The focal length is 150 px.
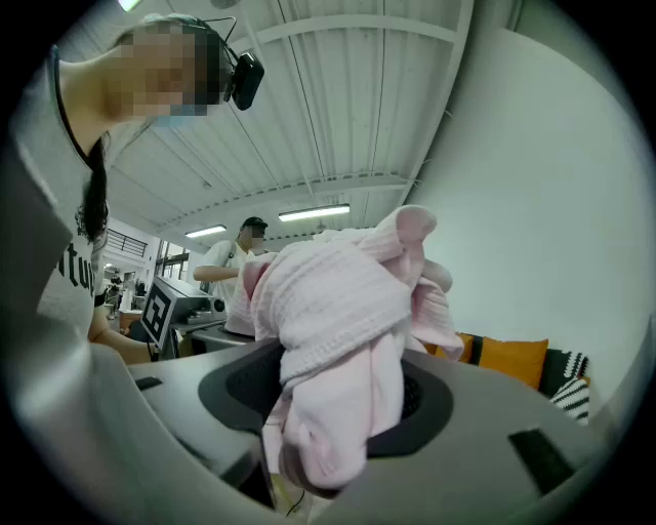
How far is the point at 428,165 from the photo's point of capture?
173.9cm

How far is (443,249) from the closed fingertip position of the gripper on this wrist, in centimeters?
221.3

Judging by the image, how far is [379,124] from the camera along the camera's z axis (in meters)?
1.399

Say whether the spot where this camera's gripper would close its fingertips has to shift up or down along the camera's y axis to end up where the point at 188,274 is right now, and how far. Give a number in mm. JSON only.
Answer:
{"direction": "down", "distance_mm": 385}

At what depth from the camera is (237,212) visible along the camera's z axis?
300.4 centimetres

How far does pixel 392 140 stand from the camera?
160.9 centimetres

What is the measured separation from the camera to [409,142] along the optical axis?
1588 mm

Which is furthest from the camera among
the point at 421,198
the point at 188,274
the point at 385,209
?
the point at 188,274

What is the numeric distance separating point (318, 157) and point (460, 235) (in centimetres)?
200.6

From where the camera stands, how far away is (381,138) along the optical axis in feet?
5.220

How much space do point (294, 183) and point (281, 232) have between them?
6.702 ft

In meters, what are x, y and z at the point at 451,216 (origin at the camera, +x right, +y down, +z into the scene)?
(1.432, -0.524, 1.469)

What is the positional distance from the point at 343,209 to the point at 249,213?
6.870ft

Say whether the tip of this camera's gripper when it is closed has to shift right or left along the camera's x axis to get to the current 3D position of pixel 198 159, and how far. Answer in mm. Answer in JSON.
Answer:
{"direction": "left", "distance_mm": 1820}

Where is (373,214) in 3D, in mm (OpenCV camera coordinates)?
(1119, -1152, 3586)

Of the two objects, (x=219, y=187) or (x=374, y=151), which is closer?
(x=374, y=151)

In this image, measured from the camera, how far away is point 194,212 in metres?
2.795

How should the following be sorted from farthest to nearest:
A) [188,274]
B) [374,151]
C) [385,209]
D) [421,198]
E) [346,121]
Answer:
[188,274], [385,209], [421,198], [374,151], [346,121]

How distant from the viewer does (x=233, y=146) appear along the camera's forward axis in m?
1.518

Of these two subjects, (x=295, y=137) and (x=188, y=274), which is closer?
(x=295, y=137)

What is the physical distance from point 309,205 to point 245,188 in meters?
1.266

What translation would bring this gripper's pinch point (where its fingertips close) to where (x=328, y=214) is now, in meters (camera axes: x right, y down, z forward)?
(0.029, -1.158, 3.407)

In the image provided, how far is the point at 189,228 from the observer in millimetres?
3152

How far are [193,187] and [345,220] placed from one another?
11.029 feet

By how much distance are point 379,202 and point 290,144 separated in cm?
214.8

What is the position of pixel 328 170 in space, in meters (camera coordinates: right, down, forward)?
(0.015, -1.391, 2.150)

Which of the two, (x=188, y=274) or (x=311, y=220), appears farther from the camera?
(x=188, y=274)
